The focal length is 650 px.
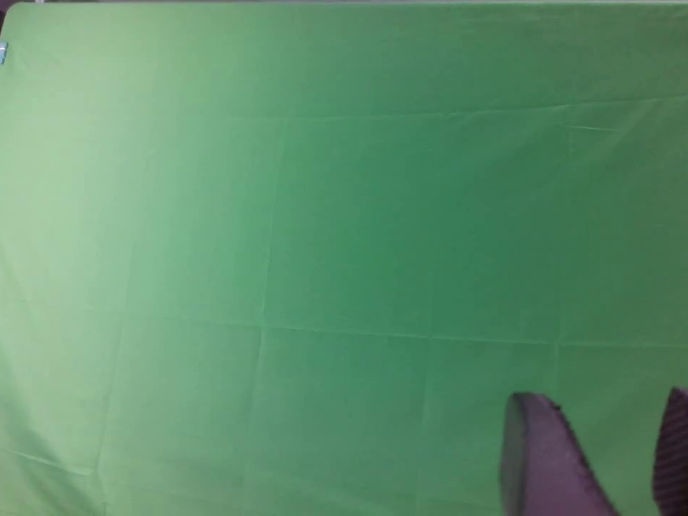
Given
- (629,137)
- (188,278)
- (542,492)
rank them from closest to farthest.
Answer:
(542,492) → (629,137) → (188,278)

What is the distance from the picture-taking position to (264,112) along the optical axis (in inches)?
32.94

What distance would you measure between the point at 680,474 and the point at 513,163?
65.8cm

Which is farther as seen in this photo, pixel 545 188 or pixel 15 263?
pixel 15 263

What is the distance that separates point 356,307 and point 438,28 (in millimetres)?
353

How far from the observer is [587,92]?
2.361ft

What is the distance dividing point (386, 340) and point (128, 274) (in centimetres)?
34.6

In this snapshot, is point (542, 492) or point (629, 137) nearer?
point (542, 492)

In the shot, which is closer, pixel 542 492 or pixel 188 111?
pixel 542 492

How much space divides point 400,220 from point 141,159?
360 mm

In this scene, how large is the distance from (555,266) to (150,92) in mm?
570

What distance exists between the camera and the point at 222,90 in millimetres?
859

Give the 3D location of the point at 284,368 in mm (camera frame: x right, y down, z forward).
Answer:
(-69, 128, 758)

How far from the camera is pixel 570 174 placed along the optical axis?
703mm

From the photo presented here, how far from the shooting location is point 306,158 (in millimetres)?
807

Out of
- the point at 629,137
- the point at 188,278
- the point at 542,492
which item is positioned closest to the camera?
the point at 542,492

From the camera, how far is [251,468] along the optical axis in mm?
736

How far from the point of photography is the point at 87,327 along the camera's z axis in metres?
0.835

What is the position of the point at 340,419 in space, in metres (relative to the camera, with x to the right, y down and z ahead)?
(-0.004, 0.180, 0.722)

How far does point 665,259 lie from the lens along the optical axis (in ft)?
2.137

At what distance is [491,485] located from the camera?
64.9 cm

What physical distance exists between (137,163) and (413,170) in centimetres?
36.7

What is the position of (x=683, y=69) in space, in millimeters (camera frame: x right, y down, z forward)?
(363, -202, 689)
